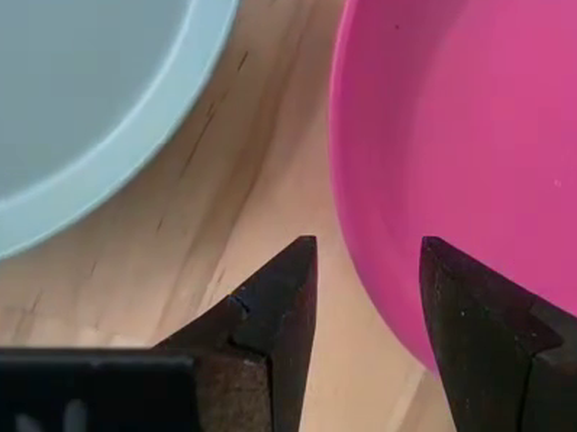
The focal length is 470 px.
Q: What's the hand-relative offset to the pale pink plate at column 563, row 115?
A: right: 7.0 centimetres; up: 2.0 centimetres; forward: 6.4 centimetres
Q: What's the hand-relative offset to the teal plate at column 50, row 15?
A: left: 8.1 centimetres; up: 5.4 centimetres; forward: 2.7 centimetres
